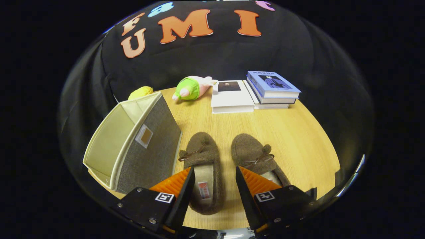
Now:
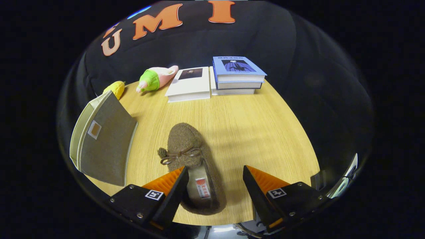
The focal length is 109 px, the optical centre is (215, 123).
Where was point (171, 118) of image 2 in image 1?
[221, 129]
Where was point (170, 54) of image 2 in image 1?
[201, 64]
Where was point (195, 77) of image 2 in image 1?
[235, 90]
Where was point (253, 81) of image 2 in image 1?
[290, 97]
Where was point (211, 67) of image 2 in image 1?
[245, 81]
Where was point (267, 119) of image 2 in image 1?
[302, 131]
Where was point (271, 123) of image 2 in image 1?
[305, 134]
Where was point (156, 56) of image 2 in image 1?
[186, 64]
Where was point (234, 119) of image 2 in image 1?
[279, 131]
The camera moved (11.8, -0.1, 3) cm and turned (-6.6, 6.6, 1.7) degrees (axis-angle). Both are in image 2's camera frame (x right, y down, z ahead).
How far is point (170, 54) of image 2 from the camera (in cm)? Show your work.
In image 1: (201, 64)
Lens distortion: too large to triangulate
Estimated depth ≈ 51.3 cm
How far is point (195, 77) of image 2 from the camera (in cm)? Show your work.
In image 1: (235, 90)
Lens distortion: too large to triangulate
Estimated depth ≈ 42.7 cm
